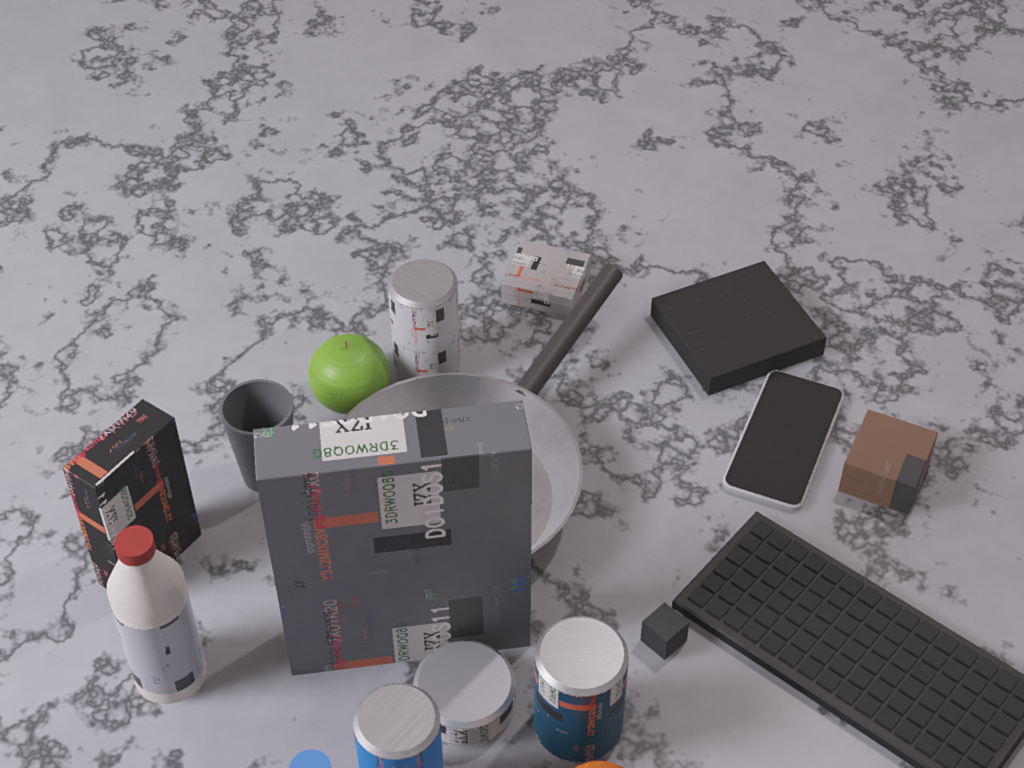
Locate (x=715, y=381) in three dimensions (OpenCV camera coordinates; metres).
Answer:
(0.198, -0.002, 1.642)

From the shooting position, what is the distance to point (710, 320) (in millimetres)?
1687

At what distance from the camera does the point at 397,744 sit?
1.257 m

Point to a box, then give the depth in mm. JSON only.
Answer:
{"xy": [133, 487], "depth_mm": 1415}

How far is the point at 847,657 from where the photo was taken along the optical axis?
1.434 metres

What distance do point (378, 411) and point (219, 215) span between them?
36.7cm

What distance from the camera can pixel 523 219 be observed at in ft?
5.996

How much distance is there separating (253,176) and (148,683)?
0.676 m

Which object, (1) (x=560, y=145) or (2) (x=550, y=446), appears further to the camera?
(1) (x=560, y=145)

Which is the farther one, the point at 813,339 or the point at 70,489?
the point at 813,339

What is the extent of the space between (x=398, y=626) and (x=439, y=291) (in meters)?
0.338

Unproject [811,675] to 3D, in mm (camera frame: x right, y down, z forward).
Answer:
(252, 245, 1419)

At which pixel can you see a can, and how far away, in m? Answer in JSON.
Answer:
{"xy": [424, 319], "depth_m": 1.582}

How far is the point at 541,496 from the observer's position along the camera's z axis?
1565 mm

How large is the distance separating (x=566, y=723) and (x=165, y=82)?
39.81 inches

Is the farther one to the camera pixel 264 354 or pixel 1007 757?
pixel 264 354

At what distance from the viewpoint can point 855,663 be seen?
1430mm

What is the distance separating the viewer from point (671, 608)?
145.1 centimetres

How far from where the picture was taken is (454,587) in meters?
1.378
